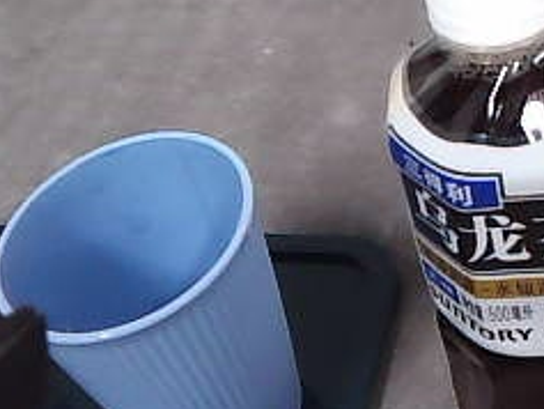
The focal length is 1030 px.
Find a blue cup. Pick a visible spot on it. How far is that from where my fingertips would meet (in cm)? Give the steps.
Where the fingertips would meet: pixel (405, 337), depth ≈ 12.3 cm
Blue cup: pixel (136, 251), depth ≈ 36.5 cm
Ahead = object depth - fingertip depth = 36.5 - 12.3 = 24.2 cm
Right of the fingertips ≈ -9.3 cm
Down from the fingertips ≈ 2.8 cm
Straight-line distance = √(ahead² + right² + down²) = √(24.2² + (-9.3)² + 2.8²) = 26.1 cm
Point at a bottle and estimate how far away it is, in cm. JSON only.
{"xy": [513, 104], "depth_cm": 22.5}
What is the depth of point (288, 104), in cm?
50.7
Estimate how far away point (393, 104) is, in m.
0.25
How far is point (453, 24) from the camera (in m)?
0.22
